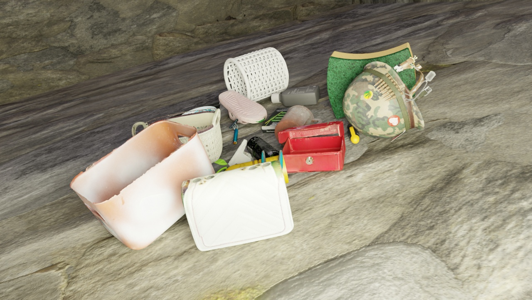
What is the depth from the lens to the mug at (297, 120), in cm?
108.8
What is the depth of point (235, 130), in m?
1.224
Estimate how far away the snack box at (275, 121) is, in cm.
124.9
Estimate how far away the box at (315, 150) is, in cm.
97.0
